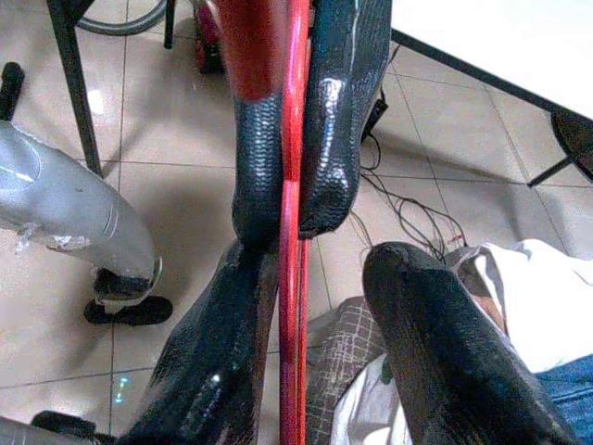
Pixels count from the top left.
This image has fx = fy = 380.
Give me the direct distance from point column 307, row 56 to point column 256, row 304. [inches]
Around 1.8 inches.
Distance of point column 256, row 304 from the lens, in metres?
It's roughly 0.069 metres from the lens.
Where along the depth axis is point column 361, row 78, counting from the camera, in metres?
0.070 metres from the camera.
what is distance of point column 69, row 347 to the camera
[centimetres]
It's about 74.5 centimetres away.
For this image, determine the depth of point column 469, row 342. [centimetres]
That's 6.1 centimetres.
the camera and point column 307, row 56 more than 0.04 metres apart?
Yes
